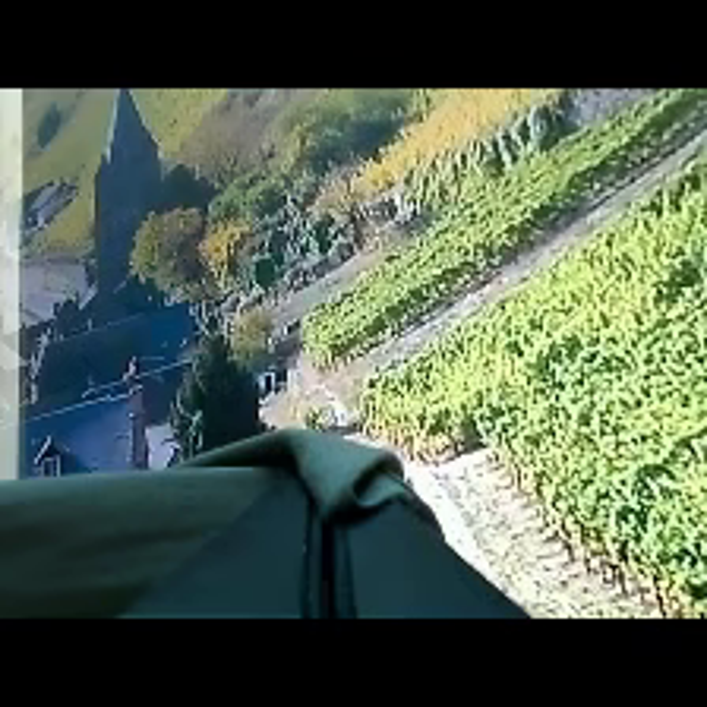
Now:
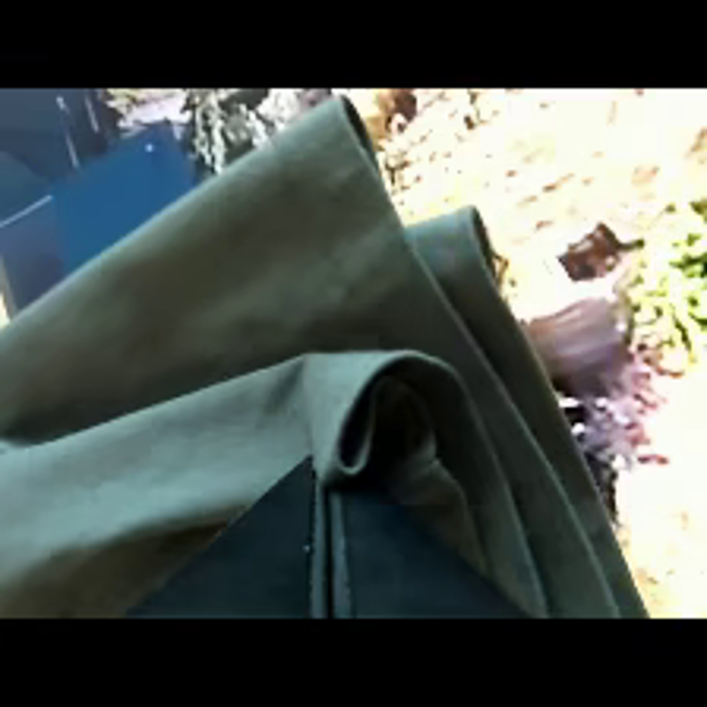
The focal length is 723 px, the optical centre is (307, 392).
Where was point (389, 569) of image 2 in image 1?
on the gripper
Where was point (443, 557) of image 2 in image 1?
on the gripper
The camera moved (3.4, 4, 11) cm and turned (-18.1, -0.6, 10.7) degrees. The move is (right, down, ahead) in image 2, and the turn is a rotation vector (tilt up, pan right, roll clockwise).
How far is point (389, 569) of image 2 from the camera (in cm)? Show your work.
Same point in image 1: it moves with the camera, so can't triangulate
Depth by eye ≈ 11.0 cm
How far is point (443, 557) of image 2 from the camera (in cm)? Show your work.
Same point in image 1: it moves with the camera, so can't triangulate
Depth by eye ≈ 11.5 cm
